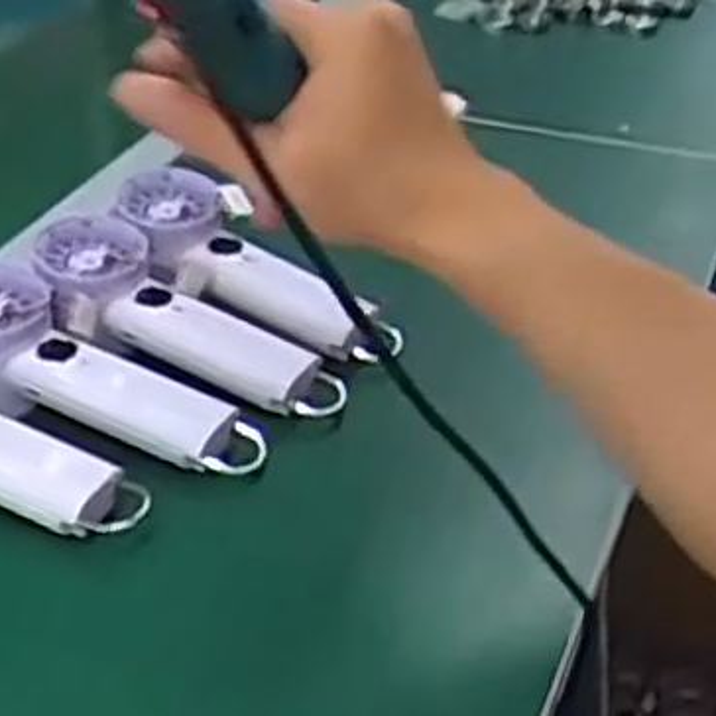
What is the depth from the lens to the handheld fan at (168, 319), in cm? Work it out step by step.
Edge pixels: (42, 229), (324, 417)
Physical span across the line of sight ~ 18.6 cm
Span in the image = sqrt((324 - 42)**2 + (417 - 229)**2) = 339 px
Focal length ~ 1240 px
Depth = focal length * physical span / span in the image = 1240 * 18.6 / 339 = 68.0 cm
